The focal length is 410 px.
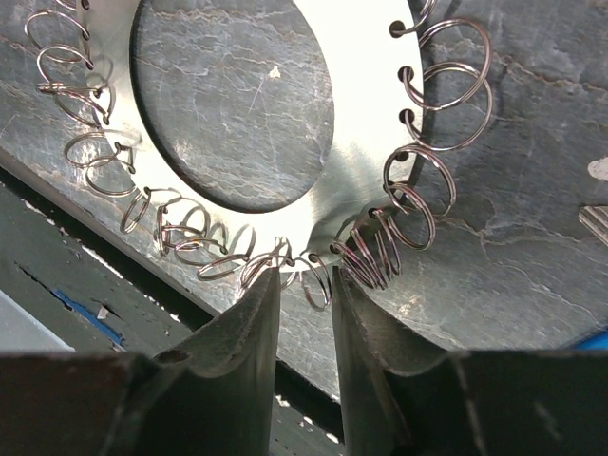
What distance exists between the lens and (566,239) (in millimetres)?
115

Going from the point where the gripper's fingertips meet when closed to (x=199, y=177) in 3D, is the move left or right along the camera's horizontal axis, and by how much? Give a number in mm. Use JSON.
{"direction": "left", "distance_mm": 44}

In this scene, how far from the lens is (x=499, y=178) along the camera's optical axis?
0.12 m

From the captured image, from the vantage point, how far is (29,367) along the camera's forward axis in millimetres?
34

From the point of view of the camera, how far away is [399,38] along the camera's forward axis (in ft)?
0.36

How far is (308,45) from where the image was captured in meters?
0.12

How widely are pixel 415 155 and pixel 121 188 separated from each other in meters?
0.14

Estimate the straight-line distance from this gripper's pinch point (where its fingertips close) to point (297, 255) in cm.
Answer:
1.4

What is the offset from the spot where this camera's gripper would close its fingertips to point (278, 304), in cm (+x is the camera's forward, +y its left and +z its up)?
(-0.6, 0.9, -0.9)

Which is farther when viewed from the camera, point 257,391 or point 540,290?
point 540,290

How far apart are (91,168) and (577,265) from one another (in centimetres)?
20.7

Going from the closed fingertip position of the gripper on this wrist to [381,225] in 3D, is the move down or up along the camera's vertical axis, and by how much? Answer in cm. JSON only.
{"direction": "up", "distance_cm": 1.9}

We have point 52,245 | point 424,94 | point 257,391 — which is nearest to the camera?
point 257,391

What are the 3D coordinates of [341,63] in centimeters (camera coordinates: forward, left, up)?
(12.0, -1.1, 4.8)

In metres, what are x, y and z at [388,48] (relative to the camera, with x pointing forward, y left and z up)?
(0.111, -0.023, 0.049)

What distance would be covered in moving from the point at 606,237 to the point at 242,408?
0.10 meters

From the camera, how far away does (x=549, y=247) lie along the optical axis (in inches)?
4.65

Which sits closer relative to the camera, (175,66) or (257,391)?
(257,391)

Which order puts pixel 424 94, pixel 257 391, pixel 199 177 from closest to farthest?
1. pixel 257 391
2. pixel 424 94
3. pixel 199 177

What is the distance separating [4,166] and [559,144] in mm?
291

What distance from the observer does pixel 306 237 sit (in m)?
0.15

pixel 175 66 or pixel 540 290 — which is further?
pixel 175 66

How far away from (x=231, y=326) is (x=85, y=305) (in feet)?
0.72

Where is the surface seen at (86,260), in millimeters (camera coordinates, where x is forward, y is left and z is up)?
(247, 130, -20)

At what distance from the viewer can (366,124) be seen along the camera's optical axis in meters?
0.12

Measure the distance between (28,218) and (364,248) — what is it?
0.22 m

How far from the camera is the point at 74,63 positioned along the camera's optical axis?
0.17 m
